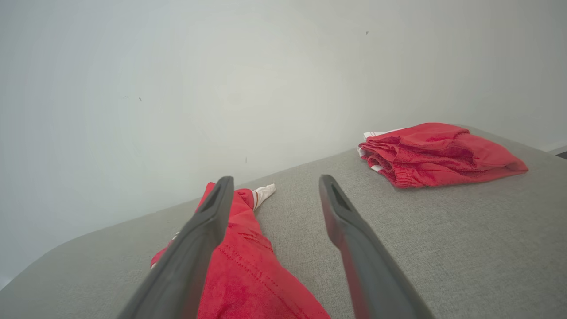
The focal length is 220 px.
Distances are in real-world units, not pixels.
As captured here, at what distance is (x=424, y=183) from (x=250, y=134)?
17.06 inches

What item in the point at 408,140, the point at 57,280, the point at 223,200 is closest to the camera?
the point at 223,200

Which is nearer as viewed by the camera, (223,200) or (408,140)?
(223,200)

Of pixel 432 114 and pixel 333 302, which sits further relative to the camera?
pixel 432 114

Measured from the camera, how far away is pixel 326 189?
3.85 inches

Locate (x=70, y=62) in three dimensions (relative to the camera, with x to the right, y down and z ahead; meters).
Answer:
(-0.535, -0.285, 0.506)

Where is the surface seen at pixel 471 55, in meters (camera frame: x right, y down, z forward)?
(0.451, -0.295, 0.502)

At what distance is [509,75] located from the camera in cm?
51.8

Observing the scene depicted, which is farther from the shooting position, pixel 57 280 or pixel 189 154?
pixel 189 154

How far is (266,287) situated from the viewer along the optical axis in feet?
0.609

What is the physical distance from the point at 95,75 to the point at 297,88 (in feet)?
1.666

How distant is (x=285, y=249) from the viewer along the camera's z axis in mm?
250

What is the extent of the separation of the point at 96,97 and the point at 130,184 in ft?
0.821

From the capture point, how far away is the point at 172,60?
1.666 ft

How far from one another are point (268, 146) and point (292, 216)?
0.334 metres

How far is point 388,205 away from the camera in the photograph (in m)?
0.261

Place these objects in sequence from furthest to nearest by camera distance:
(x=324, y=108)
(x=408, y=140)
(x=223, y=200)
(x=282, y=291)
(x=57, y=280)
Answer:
(x=324, y=108)
(x=57, y=280)
(x=408, y=140)
(x=282, y=291)
(x=223, y=200)

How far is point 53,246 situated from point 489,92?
145.8 cm

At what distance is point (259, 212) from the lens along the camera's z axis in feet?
1.083

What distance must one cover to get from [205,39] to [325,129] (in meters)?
0.361

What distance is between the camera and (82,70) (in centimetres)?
51.4

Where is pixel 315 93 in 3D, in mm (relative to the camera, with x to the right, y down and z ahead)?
(77, -208, 541)

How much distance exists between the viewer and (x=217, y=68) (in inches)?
20.30
